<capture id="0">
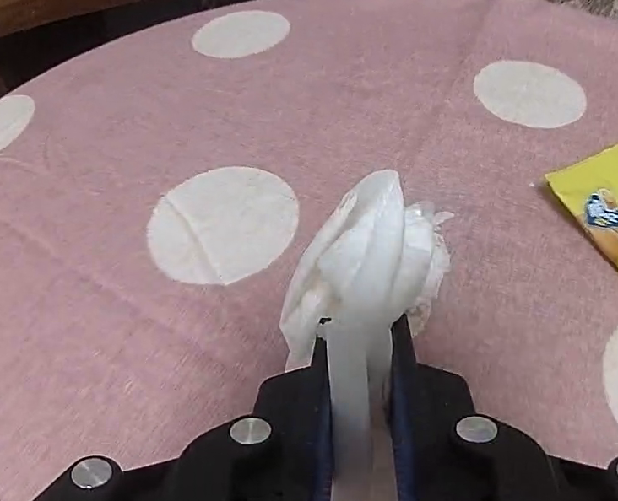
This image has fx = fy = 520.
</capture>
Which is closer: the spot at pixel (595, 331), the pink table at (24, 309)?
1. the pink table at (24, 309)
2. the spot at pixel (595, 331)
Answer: 2
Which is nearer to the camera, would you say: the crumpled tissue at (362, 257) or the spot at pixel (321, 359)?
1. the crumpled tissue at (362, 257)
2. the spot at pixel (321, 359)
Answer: 2
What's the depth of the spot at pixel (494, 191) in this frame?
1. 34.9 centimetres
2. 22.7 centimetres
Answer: 2
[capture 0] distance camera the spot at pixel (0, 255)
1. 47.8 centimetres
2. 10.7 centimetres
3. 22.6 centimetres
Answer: 3
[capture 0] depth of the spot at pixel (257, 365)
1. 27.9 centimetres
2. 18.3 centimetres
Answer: 2
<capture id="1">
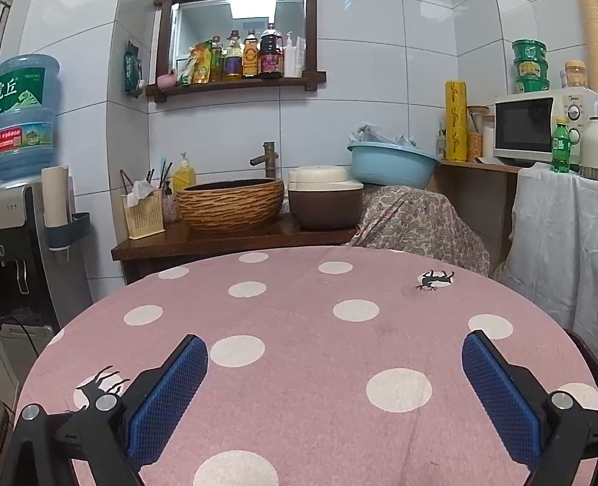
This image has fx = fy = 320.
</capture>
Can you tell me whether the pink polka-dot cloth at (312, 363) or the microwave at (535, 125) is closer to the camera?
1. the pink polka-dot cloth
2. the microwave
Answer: 1
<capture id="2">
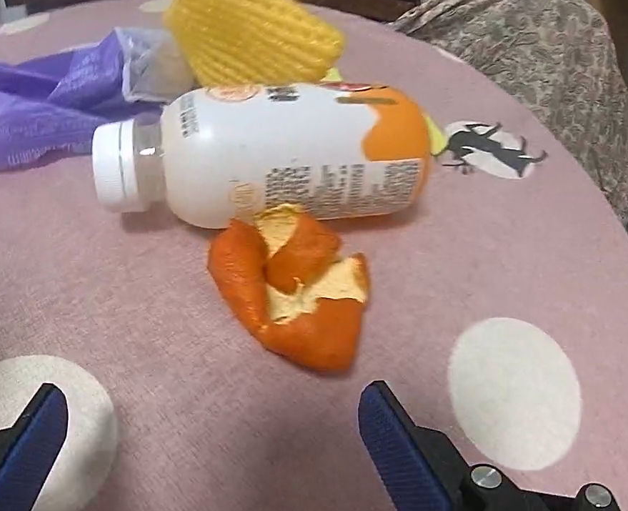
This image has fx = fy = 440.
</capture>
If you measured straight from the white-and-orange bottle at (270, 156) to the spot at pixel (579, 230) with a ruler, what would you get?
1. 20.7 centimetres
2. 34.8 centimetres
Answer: 1
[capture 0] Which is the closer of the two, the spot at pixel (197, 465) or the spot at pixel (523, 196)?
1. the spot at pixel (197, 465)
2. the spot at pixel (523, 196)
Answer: 1
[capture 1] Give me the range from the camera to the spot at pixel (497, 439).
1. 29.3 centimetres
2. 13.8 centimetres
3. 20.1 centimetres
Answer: 3
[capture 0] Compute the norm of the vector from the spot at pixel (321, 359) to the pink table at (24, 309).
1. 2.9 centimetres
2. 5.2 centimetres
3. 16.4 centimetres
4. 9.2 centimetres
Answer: 3
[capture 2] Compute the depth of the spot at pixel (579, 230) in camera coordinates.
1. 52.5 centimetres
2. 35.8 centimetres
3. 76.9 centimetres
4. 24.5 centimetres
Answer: 4
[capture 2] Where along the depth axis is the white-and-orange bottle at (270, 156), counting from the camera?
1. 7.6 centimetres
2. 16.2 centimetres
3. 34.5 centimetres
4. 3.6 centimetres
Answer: 2
